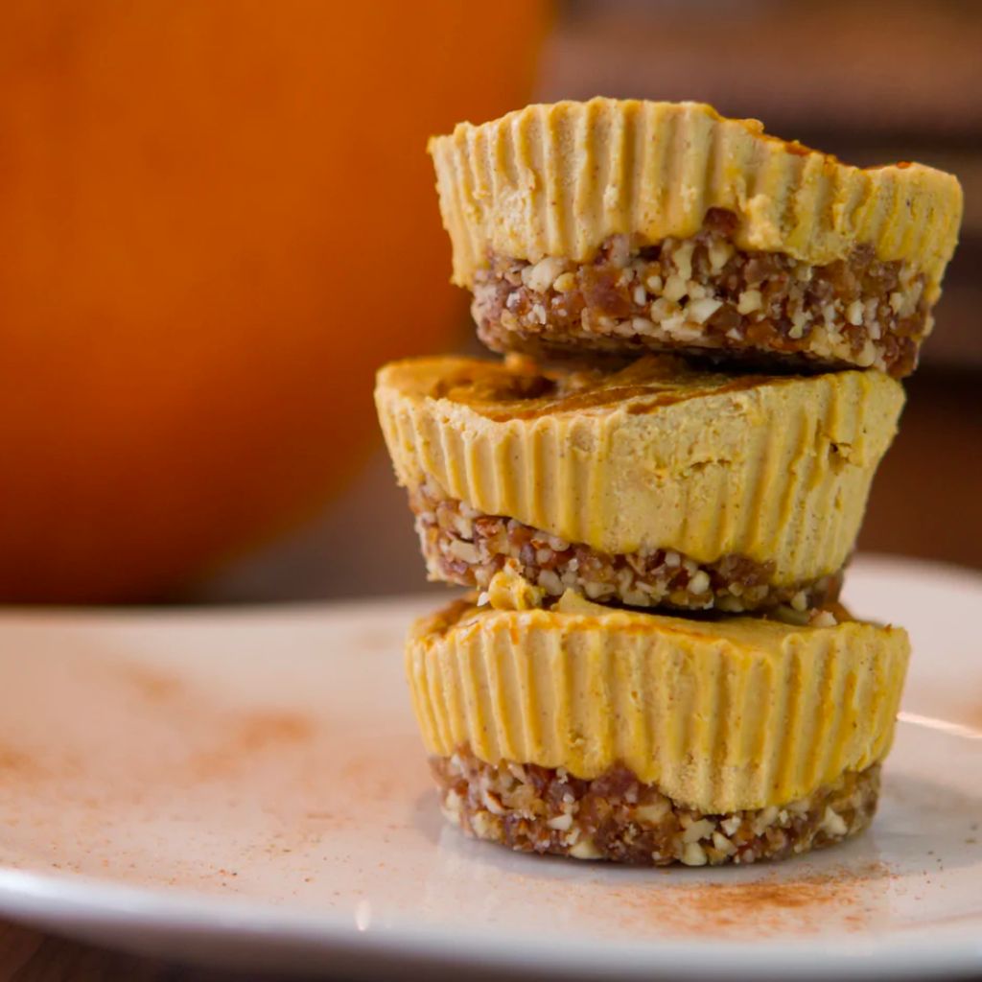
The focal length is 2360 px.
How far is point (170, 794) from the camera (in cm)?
32.7
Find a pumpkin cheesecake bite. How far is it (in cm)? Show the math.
Pixel: (689, 240)
Edge pixels: (441, 204), (944, 268)
Size in pixels = √((944 - 441)² + (268 - 204)²) = 507 px
Physical size ≈ 6.1 cm
Depth = focal length · physical size / size in pixels = 2360 · 6.1 / 507 = 28.4 cm
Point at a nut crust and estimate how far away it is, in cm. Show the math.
Pixel: (639, 816)
Edge pixels: (442, 805), (862, 828)
Size in pixels = √((862 - 442)² + (828 - 805)²) = 421 px
Physical size ≈ 5.2 cm
Depth = focal length · physical size / size in pixels = 2360 · 5.2 / 421 = 29.1 cm
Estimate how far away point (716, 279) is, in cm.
28.3
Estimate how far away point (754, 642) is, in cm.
28.9
